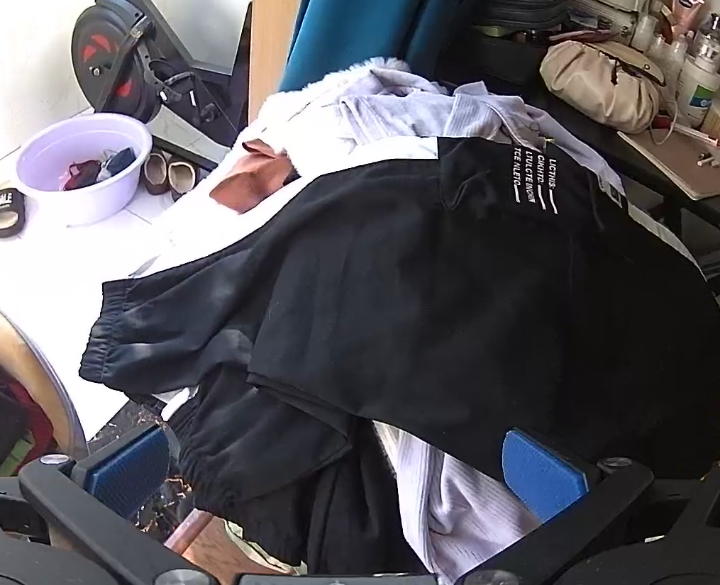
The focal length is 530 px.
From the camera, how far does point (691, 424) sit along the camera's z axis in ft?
1.637

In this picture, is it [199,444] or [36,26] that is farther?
[36,26]

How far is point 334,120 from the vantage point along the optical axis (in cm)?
59.0

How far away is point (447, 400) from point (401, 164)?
227 millimetres

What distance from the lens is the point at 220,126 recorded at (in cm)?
147.6

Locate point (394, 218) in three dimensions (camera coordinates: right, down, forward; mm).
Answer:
(31, -67, 473)

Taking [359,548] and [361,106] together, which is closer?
[359,548]

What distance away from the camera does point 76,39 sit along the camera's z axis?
4.907 ft

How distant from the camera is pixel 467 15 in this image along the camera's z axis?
2.526 feet

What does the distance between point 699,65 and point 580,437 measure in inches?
33.46

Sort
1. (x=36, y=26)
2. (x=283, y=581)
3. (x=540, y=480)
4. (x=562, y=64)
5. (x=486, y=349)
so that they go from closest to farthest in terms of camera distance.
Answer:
1. (x=283, y=581)
2. (x=540, y=480)
3. (x=486, y=349)
4. (x=562, y=64)
5. (x=36, y=26)

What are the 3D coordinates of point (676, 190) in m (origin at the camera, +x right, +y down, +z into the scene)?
(0.487, -0.158, 0.694)

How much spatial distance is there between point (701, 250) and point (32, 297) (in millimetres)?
1804

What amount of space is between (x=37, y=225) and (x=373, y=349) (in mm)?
1400

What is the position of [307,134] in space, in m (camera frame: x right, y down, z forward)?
(-0.064, -0.196, 0.630)

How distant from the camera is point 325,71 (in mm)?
773

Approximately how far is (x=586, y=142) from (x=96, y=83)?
157.0 cm

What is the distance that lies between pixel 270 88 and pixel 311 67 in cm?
18.4

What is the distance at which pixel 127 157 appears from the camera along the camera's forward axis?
60.06 inches

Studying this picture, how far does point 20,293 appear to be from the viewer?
1243 millimetres

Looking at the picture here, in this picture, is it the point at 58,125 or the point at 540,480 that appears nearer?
the point at 540,480

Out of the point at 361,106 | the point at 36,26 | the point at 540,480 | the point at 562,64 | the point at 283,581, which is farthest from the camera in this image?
the point at 36,26

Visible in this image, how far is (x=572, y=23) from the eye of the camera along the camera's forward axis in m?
0.821
